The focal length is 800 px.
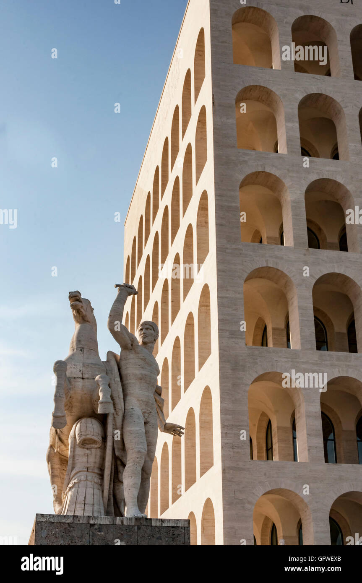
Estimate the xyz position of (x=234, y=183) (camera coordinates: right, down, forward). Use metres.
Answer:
(2.12, -4.26, 31.50)

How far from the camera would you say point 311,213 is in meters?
35.6

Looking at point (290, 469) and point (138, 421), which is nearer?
point (138, 421)

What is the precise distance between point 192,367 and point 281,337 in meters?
4.21

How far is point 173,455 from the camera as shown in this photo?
35.9 m

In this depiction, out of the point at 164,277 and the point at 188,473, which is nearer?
the point at 188,473

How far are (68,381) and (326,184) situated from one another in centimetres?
2226

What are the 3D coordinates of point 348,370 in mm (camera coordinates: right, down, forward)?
(6085, 2875, 29016)

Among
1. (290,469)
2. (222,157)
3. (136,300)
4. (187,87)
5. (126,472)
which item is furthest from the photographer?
(136,300)

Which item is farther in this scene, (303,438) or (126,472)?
(303,438)

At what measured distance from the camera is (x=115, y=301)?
1346cm

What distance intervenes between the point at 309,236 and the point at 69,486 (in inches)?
1020

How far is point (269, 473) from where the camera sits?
26594mm

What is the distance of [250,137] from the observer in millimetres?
37969

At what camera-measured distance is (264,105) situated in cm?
3484

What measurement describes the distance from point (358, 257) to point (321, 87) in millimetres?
7874

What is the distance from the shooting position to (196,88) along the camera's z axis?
121ft

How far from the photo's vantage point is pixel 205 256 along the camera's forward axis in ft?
108

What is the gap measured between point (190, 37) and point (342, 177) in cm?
1160

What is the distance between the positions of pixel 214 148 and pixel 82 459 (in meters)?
21.5

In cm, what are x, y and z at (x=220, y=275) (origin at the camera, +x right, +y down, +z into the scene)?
(146, -60, 2955)

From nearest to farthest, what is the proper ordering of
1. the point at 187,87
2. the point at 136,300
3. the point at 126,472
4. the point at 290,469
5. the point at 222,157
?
the point at 126,472 → the point at 290,469 → the point at 222,157 → the point at 187,87 → the point at 136,300

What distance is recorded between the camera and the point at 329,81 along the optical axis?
3406 cm
